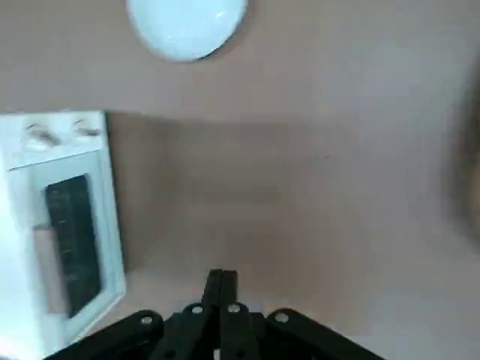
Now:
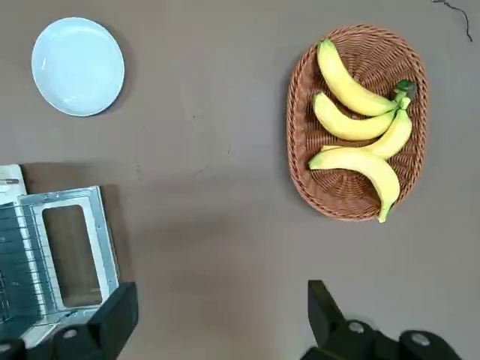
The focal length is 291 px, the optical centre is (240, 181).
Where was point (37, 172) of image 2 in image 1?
[122, 124]
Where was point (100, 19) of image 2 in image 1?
out of view
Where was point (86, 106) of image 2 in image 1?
[190, 45]
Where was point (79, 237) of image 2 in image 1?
[159, 209]
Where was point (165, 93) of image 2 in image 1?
[300, 37]
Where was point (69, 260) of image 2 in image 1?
[145, 233]
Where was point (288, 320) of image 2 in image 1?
out of view
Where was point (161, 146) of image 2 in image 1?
[280, 114]
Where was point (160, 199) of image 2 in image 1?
[265, 184]
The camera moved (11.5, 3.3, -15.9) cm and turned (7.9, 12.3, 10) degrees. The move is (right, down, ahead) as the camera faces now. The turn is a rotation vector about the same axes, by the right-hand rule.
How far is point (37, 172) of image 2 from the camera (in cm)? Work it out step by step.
In image 1: (122, 124)
Lens distortion: small
Without the rotation = (122, 124) rotated by (-7.9, -12.3, -10) degrees = (38, 190)
Parallax in y = 190 - 172 = 18 px
Pixels from centre = 190 - 181 = 9 px
Depth = (focal length * move down - pixels from centre * move ahead) / parallax = (291 * 3.3 - 9 * (-15.9)) / 18 = (960.3 - (-143.1)) / 18 = 1103.4 / 18 = 61.3 cm
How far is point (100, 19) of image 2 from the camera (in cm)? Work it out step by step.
In image 1: out of view, so can't triangulate
Depth: about 56.7 cm
